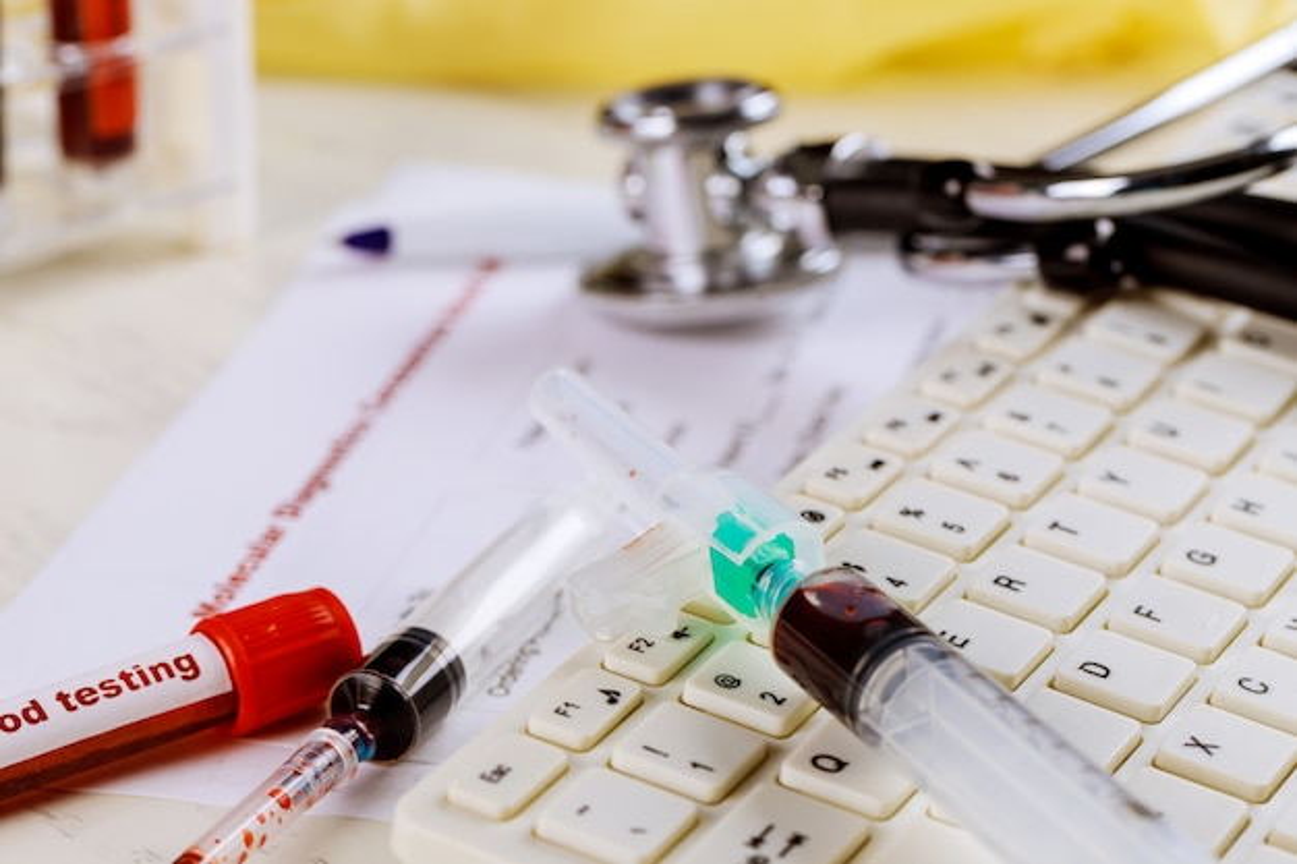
### How far is it from the keyboard key @ <688, 753> over to the stethoscope chest piece @ <705, 212>? Reply in plain English.
The direct distance between the keyboard key @ <688, 753> and the stethoscope chest piece @ <705, 212> works out to 15.4 centimeters.

### If you measured straight from the red test tube cap @ <284, 653> to the spot at pixel <353, 3> with a ruler, what would you get? Reply in plain English.
A straight line from the red test tube cap @ <284, 653> to the spot at pixel <353, 3> would be 25.5 centimeters long.

### Tell me if the stethoscope chest piece is nearer to the camera than 19 centimeters.
No.

### How far away from the viewer does the red test tube cap sit? Reply in plain English.
The red test tube cap has a depth from the camera of 34.3 centimeters.

### Which is nearer to us in this shot, the spot at pixel <286, 477> or the keyboard key @ <688, 753>? Reply in plain English.
Between the spot at pixel <286, 477> and the keyboard key @ <688, 753>, the one more in the foreground is the keyboard key @ <688, 753>.

### depth of the spot at pixel <355, 112>
Reply in plain English.
From the viewpoint of this photo, the spot at pixel <355, 112> is 56.6 centimeters away.

